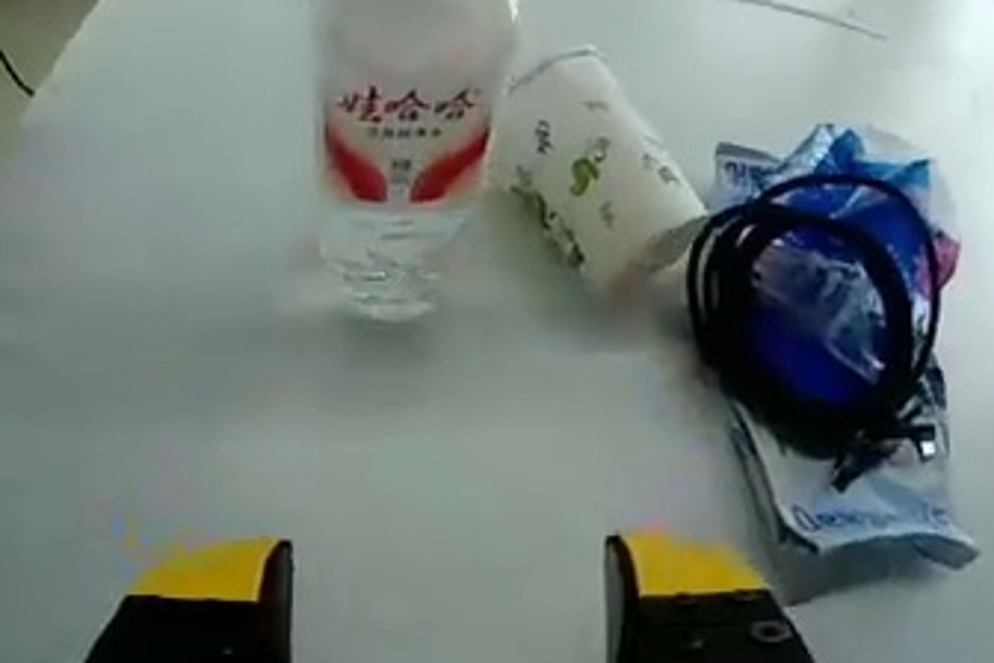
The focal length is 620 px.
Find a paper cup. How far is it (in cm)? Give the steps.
Position in the image: (572, 149)
Endpoints: (533, 216), (650, 130)
Size in the image = sqrt((650 - 533)^2 + (216 - 130)^2) = 145 px
Real size: about 5.5 cm
Distance = focal length * real size / size in the image = 620 * 5.5 / 145 = 23.5 cm
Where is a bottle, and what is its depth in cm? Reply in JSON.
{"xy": [415, 22], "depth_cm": 13.9}
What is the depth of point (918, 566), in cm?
17.7
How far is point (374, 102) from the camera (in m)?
0.152
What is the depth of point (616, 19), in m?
0.416
